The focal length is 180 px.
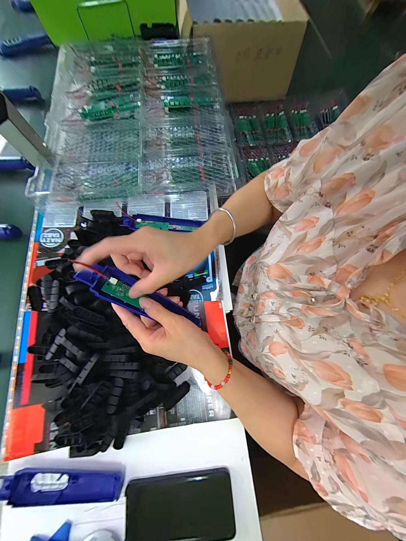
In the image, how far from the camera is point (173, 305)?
264mm

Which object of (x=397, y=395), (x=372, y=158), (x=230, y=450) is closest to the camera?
(x=397, y=395)

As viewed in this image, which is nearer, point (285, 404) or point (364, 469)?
point (364, 469)

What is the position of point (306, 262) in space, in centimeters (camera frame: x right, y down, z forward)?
(11.7, -0.9, 20.1)

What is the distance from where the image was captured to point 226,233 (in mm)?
271

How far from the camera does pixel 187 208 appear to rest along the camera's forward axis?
398 mm

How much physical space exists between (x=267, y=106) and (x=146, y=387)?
37.64 inches

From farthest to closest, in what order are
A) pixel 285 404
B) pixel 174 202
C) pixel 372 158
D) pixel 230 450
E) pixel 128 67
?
1. pixel 128 67
2. pixel 174 202
3. pixel 230 450
4. pixel 285 404
5. pixel 372 158

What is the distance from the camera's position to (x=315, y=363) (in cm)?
18.3

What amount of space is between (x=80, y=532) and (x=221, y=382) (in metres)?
0.31

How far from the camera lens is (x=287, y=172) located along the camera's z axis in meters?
0.27

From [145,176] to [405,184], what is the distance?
0.44 m

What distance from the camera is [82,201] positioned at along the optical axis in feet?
1.25

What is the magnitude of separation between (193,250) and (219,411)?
0.28 m

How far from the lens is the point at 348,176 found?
179mm

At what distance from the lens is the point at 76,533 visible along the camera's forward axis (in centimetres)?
25.8

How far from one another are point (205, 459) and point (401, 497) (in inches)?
9.68

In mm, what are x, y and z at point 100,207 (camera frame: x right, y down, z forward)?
(-220, -136, 381)

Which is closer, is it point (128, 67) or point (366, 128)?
point (366, 128)

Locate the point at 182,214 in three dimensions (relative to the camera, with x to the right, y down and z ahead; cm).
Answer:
(-4.5, -12.5, 39.7)

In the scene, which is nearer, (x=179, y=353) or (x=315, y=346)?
(x=315, y=346)

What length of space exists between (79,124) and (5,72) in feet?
1.73

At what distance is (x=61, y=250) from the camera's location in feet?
1.21
